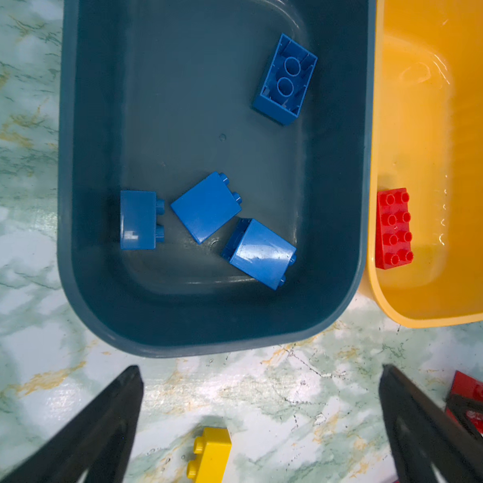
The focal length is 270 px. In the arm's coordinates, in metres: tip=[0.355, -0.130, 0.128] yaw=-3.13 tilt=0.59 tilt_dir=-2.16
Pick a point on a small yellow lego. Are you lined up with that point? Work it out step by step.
Small yellow lego: pixel (206, 468)
Going straight down, the gripper lands at: (211, 316)
Error right in the picture ≈ 0.003 m
Error up in the picture ≈ -0.110 m
Picture right, in the arm's axes = (cos(yaw), sin(yaw)) = (cos(-3.13), sin(-3.13)) = (-1.000, -0.012)
Picture up, in the arm's axes = (-sin(yaw), cos(yaw)) = (0.012, -1.000)
Move = error right · picture right + error up · picture up = 0.003 · (-1.000, -0.012) + (-0.110) · (0.012, -1.000) = (-0.004, 0.110) m
Target = tip + move = (0.355, -0.130) + (-0.004, 0.110) = (0.351, -0.020) m
Length of the move = √((-0.004)² + 0.110²) = 0.110 m
Lined up (within 0.02 m)? 0.110 ≥ 0.02, so no
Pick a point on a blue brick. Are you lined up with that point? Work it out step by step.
Blue brick: pixel (279, 99)
Going straight down, the gripper lands at: (211, 316)
Error right in the picture ≈ 0.055 m
Error up in the picture ≈ 0.139 m
Picture right, in the arm's axes = (cos(yaw), sin(yaw)) = (cos(-3.13), sin(-3.13)) = (-1.000, -0.012)
Picture up, in the arm's axes = (-sin(yaw), cos(yaw)) = (0.012, -1.000)
Move = error right · picture right + error up · picture up = 0.055 · (-1.000, -0.012) + 0.139 · (0.012, -1.000) = (-0.053, -0.140) m
Target = tip + move = (0.355, -0.130) + (-0.053, -0.140) = (0.302, -0.270) m
Length of the move = √((-0.053)² + (-0.140)²) = 0.150 m
Lined up (within 0.02 m)? 0.150 ≥ 0.02, so no
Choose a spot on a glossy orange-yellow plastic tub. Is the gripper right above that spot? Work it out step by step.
Glossy orange-yellow plastic tub: pixel (453, 62)
Going straight down, the gripper lands at: (211, 316)
Error right in the picture ≈ 0.246 m
Error up in the picture ≈ 0.203 m
Picture right, in the arm's axes = (cos(yaw), sin(yaw)) = (cos(-3.13), sin(-3.13)) = (-1.000, -0.012)
Picture up, in the arm's axes = (-sin(yaw), cos(yaw)) = (0.012, -1.000)
Move = error right · picture right + error up · picture up = 0.246 · (-1.000, -0.012) + 0.203 · (0.012, -1.000) = (-0.244, -0.206) m
Target = tip + move = (0.355, -0.130) + (-0.244, -0.206) = (0.111, -0.336) m
Length of the move = √((-0.244)² + (-0.206)²) = 0.319 m
Lined up (within 0.02 m)? 0.319 ≥ 0.02, so no
